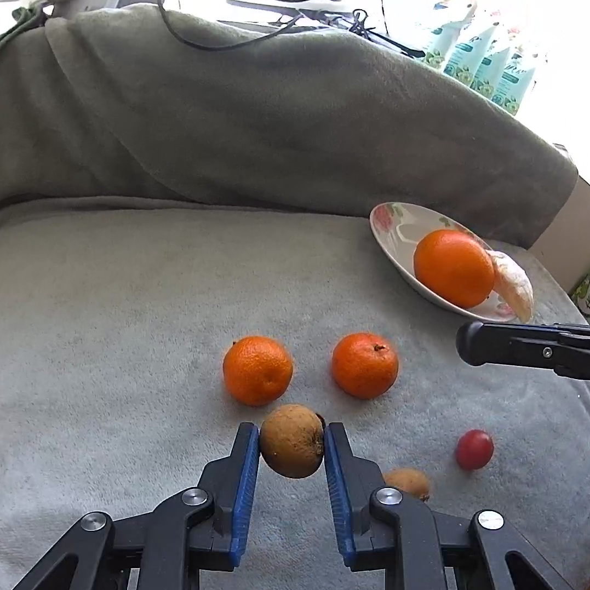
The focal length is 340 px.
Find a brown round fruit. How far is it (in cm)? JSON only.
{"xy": [293, 451], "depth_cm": 11.1}
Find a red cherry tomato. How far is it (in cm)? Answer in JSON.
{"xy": [475, 449], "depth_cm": 17.1}
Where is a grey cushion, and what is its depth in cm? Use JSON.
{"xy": [244, 108], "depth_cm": 22.2}
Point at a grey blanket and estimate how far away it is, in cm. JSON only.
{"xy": [79, 366], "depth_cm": 16.8}
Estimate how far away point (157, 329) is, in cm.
19.9
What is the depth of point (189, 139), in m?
0.238
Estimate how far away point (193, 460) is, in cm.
15.4
